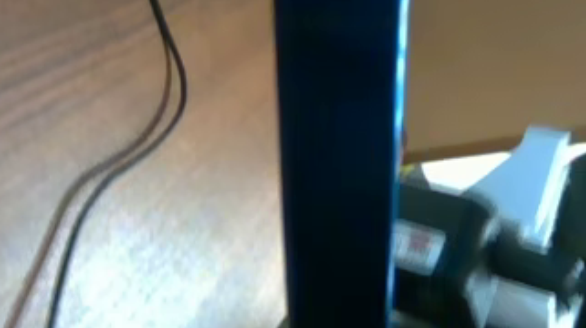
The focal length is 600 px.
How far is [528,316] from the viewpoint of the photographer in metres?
0.173

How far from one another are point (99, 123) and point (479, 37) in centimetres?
65.0

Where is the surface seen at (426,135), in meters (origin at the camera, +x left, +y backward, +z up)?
(-0.224, -0.976, 0.048)

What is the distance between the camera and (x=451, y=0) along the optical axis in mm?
853

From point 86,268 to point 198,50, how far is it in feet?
0.679

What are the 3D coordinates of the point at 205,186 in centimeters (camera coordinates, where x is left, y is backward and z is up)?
(6.6, -46.8, -1.7)

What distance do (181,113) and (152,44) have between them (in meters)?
0.055

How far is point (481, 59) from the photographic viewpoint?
0.879 metres

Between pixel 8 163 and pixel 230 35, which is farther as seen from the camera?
pixel 230 35

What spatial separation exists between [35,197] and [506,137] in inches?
30.21

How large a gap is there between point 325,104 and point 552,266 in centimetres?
11.8

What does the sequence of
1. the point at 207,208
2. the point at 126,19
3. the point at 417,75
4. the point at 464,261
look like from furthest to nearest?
the point at 417,75
the point at 207,208
the point at 126,19
the point at 464,261

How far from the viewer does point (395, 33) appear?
0.150 ft

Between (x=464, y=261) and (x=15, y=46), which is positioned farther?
(x=15, y=46)

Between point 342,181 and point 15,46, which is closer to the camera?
point 342,181

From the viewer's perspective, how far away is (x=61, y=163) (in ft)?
1.141

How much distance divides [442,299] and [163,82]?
33.3 cm

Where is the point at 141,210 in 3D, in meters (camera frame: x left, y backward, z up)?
(0.098, -0.400, -0.030)

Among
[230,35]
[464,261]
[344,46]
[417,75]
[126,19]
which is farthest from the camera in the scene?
[417,75]

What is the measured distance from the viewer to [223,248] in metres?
0.476

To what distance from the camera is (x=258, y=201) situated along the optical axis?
0.535m

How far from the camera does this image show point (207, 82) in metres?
0.490

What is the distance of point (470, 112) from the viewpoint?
92.8 centimetres
